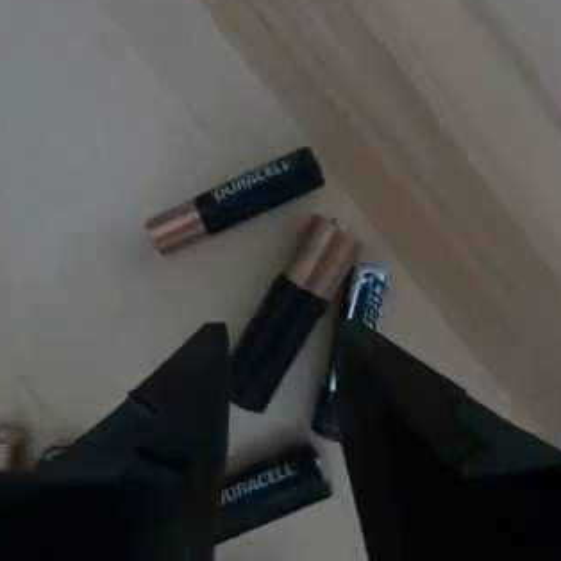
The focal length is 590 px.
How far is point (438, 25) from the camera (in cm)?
13.8
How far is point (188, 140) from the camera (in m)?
0.145
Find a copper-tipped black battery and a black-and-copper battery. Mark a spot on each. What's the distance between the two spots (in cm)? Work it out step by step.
Copper-tipped black battery: at (272, 184), depth ≈ 13.6 cm
Black-and-copper battery: at (279, 486), depth ≈ 14.3 cm
Difference across the image ≈ 7.3 cm
Depth difference = 14.3 − 13.6 = 0.7 cm
Distance = √(difference across the image² + depth difference²) = √(7.3² + 0.7²) = 7.3 cm
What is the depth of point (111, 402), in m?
0.153
